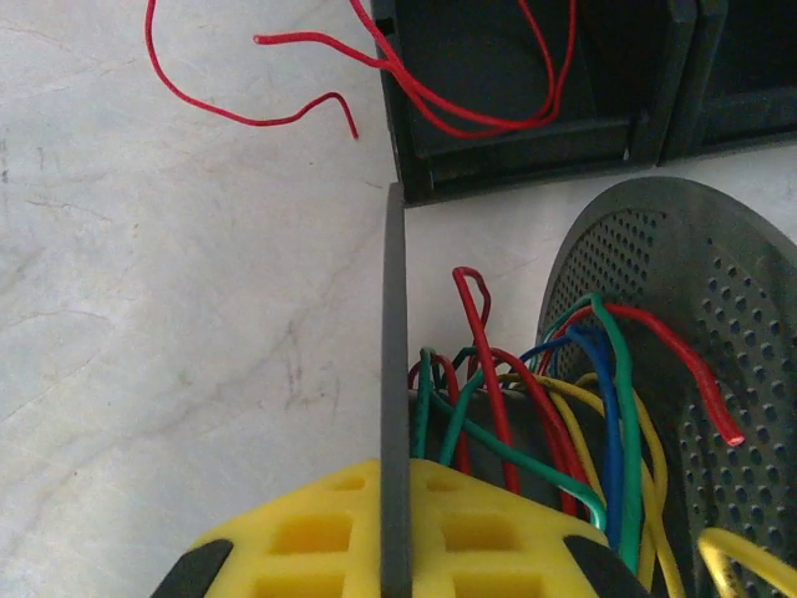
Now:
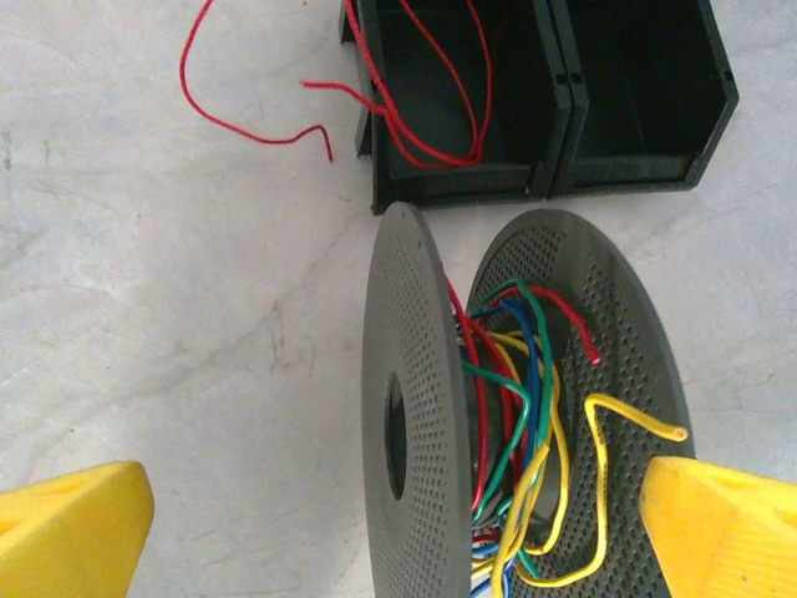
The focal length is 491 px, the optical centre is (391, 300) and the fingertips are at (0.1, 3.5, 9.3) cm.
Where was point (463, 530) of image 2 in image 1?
out of view
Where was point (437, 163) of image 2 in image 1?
[485, 130]
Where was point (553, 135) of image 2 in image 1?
[666, 65]
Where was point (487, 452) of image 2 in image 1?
out of view
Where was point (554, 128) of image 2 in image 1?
[668, 55]
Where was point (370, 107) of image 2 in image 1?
[369, 62]
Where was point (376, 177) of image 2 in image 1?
[397, 157]
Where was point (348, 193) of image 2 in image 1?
[379, 178]
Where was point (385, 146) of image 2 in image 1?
[404, 113]
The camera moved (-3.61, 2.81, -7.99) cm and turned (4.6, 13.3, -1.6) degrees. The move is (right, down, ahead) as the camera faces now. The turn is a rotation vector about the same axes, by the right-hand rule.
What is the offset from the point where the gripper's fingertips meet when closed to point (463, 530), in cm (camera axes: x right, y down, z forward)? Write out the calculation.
In image 1: out of view, so can't triangulate
Depth by eye ≈ 12.9 cm
Right of the camera = (x − centre x) × depth ÷ focal length = (463 − 391) × 12.9 ÷ 491 = 1.9 cm
Down from the camera = (y − centre y) × depth ÷ focal length = (530 − 300) × 12.9 ÷ 491 = 6.0 cm
Offset = (right, down, depth) − fingertips = (1.9, 6.0, 12.9) − (0.1, 3.5, 9.3) = (1.8, 2.5, 3.6) cm
Between the fingers? no
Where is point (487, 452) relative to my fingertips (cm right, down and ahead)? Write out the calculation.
In image 1: out of view, so can't triangulate
Depth by eye ≈ 18.0 cm
Right of the camera = (x − centre x) × depth ÷ focal length = (487 − 391) × 18.0 ÷ 491 = 3.5 cm
Down from the camera = (y − centre y) × depth ÷ focal length = (452 − 300) × 18.0 ÷ 491 = 5.6 cm
Offset = (right, down, depth) − fingertips = (3.5, 5.6, 18.0) − (0.1, 3.5, 9.3) = (3.4, 2.1, 8.7) cm
Between the fingers? no
